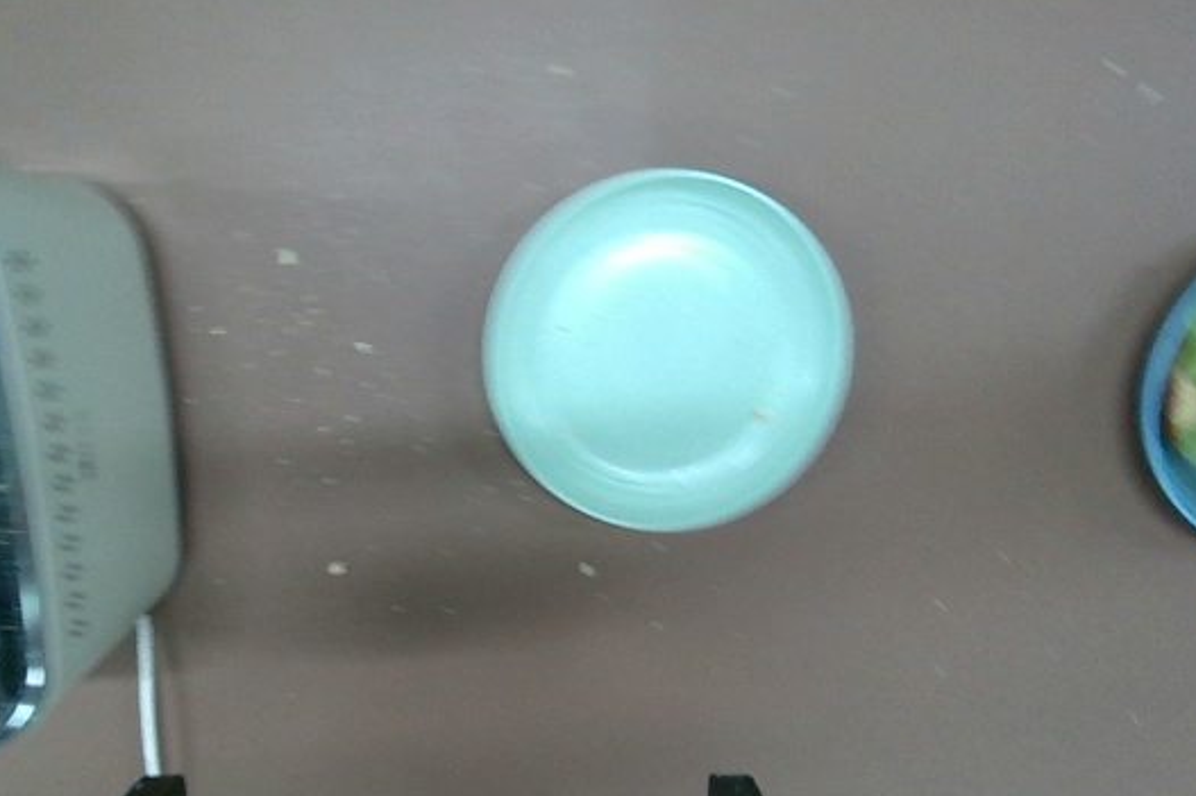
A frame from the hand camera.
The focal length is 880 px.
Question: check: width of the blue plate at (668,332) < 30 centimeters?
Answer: Yes.

